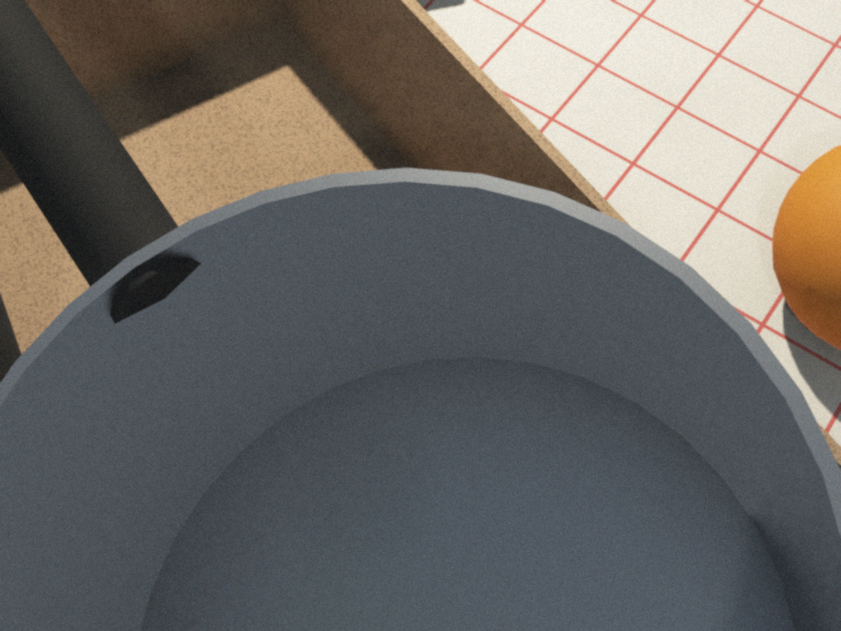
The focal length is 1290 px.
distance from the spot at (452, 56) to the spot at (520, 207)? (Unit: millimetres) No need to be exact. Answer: roughly 190 millimeters
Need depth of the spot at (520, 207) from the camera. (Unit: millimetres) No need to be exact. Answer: roughly 245 millimeters
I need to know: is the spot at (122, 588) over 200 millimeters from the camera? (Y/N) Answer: Y
